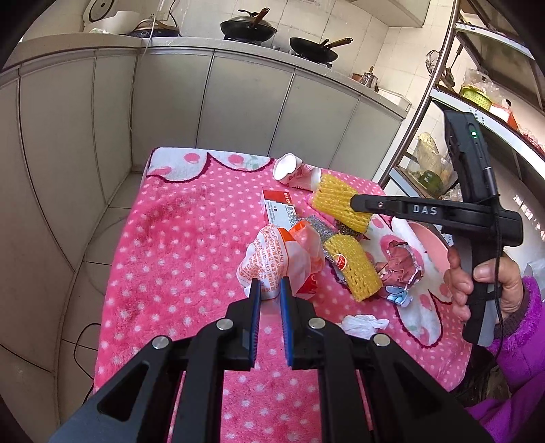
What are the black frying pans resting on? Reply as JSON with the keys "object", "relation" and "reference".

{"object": "black frying pans", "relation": "on", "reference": "kitchen counter"}

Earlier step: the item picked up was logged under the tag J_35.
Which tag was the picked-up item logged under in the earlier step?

Tag J_35

in the picture how much farther away pixel <277, 164> is than the red-and-white box at pixel <278, 208>
Report lengths in inches.

About 3.6 inches.

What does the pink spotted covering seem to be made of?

It seems to be made of fabric.

Estimate how far pixel <277, 164> lies from the white tissue at pixel <364, 323> in the physical scene. Report lengths in inches.

About 11.5 inches.

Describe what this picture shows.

A black gripper reaches over a pink spotted cloth scattered with crumpled and fuzzy items, while a person on the right holds another black gripper tool, in a kitchen with pans on the counter.

Is the white tissue at pixel <364, 323> or the crumpled orange-and-white wrapper at pixel <282, 258> the nearer one?

The crumpled orange-and-white wrapper.

